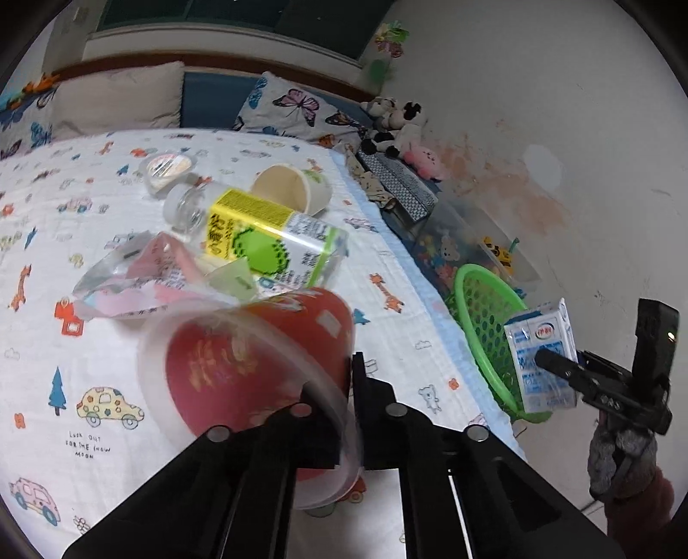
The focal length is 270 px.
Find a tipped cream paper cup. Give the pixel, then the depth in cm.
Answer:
[292, 189], 22.9 cm

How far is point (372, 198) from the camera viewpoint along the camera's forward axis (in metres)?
1.05

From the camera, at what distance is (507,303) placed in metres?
0.43

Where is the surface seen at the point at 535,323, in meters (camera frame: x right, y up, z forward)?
(0.176, -0.028, 0.196)

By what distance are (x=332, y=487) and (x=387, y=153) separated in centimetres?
130.9

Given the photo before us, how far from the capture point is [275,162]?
14.93 inches

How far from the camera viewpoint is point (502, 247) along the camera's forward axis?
0.91 metres

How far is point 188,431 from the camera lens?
0.11m

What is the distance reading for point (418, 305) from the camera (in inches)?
11.19

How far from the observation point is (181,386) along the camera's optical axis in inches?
4.11

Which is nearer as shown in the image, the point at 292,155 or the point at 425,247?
the point at 292,155

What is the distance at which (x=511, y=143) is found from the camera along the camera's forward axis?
2.647 feet

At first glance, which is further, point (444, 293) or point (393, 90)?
point (393, 90)

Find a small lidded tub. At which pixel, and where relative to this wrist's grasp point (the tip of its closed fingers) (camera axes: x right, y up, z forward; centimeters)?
(167, 166), offset (-19.7, 17.7, 9.4)

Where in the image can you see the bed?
(85, 215)

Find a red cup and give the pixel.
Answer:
[257,366]

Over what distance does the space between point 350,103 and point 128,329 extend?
1418 millimetres

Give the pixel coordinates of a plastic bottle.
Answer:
[266,241]

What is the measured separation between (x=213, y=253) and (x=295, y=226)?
0.252ft

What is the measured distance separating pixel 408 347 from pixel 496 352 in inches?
13.09

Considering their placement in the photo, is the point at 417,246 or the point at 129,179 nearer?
the point at 129,179

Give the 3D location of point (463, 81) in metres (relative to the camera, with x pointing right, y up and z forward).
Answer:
(0.600, 1.053, 0.898)

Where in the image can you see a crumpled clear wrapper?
(141, 275)
